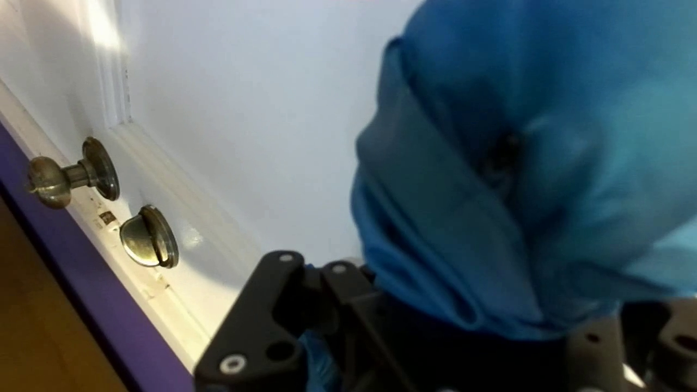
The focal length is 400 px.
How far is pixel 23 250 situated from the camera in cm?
80.4

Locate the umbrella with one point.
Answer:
(462, 218)

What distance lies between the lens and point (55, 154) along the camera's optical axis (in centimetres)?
52.2

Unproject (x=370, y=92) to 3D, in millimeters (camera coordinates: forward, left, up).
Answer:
(187, -9, 50)

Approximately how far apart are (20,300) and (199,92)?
706mm

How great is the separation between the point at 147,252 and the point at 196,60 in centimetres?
19.5

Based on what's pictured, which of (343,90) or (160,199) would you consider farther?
(160,199)

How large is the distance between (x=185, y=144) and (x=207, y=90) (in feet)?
0.212

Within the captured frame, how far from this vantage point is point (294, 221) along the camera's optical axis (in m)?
0.259

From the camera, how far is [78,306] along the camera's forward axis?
0.756m

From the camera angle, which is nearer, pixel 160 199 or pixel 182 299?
pixel 160 199

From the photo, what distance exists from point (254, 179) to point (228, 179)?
0.103 ft

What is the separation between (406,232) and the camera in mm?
99

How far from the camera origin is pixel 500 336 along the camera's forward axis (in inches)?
3.76

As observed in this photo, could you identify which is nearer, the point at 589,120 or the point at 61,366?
the point at 589,120

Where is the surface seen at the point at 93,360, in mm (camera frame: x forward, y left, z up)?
(674, 433, -273)

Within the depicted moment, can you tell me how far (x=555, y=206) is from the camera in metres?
0.084

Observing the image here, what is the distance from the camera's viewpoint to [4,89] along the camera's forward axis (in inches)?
23.58
